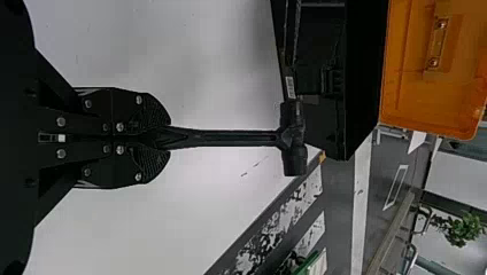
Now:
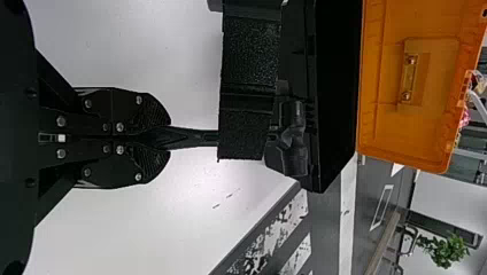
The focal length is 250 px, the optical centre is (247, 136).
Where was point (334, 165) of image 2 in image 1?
[357, 135]
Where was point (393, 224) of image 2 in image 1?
[407, 203]
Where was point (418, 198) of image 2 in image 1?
[433, 179]
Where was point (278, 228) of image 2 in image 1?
[293, 206]
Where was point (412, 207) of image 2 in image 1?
[427, 188]
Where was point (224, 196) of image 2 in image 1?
[251, 165]
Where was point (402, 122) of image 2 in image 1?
[428, 89]
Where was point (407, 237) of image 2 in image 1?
[420, 217]
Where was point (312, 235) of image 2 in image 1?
[326, 213]
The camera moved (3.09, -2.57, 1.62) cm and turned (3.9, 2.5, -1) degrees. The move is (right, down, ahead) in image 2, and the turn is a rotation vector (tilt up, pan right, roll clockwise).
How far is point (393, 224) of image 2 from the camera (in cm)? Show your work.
In image 1: (407, 203)
Lens distortion: small
Without the rotation = (407, 203) rotated by (-3.9, -2.5, 1) degrees = (394, 222)
Parallax in y = 222 - 224 = -2 px, too small to triangulate
Depth by eye ≈ 708.8 cm
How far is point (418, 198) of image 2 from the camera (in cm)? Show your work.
In image 1: (433, 179)
Lens distortion: small
Without the rotation = (433, 179) rotated by (-3.9, -2.5, 1) degrees = (418, 198)
Parallax in x = 418 - 418 = 0 px, too small to triangulate
Depth by eye ≈ 908.1 cm
